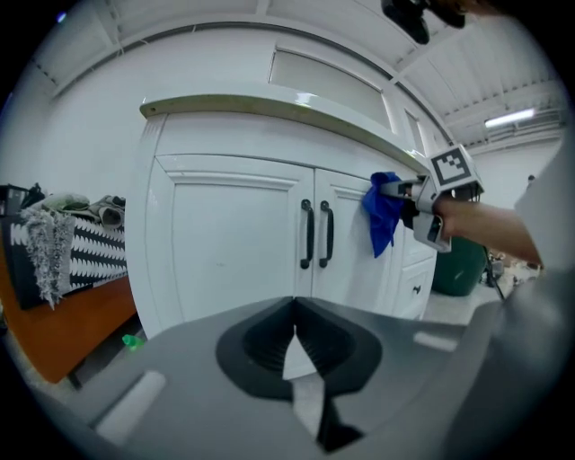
### camera to the cloth at (x=384, y=216) distance pls
Measure in m. No need to be exact.
0.25m

### camera to the spot at pixel (x=235, y=121) distance pls
Measure in m. No need to be exact.
0.19m

### camera to the spot at pixel (x=183, y=243) distance pls
Measure in m. No need to be exact.
0.18m

### camera to the spot at pixel (x=218, y=166) distance pls
Measure in m. No need to be exact.
0.19m

